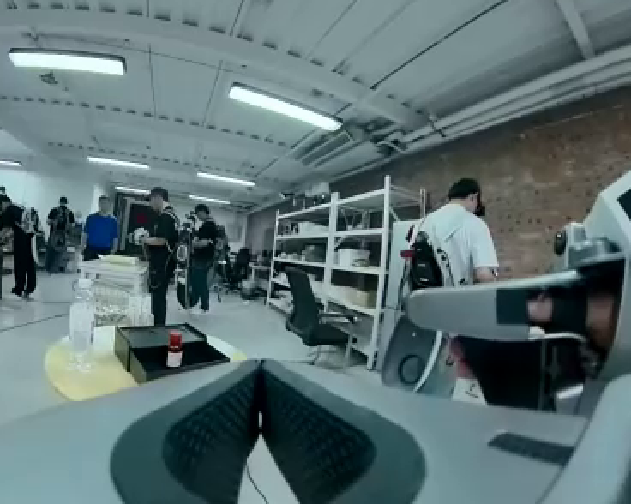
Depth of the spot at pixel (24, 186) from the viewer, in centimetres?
313 centimetres

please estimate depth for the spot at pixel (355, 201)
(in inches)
127 inches

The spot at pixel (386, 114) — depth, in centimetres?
264 centimetres

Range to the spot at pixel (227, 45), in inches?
67 inches

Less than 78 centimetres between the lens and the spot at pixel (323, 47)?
Nope

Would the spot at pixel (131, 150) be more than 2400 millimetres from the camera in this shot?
Yep

